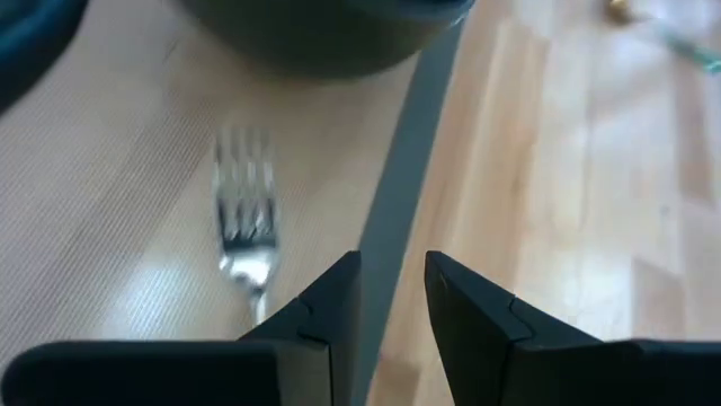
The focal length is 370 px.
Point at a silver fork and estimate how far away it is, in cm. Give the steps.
Pixel: (243, 181)
Endpoints: (217, 226), (278, 222)
Span in the image = √((278 − 217)² + (226 − 222)²) = 61 px
Physical span ≈ 2.6 cm
Depth = focal length × physical span ÷ span in the image = 370 × 2.6 ÷ 61 = 15.8 cm
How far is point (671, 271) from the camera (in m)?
0.249
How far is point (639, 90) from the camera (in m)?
0.307
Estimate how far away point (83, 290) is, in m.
0.136
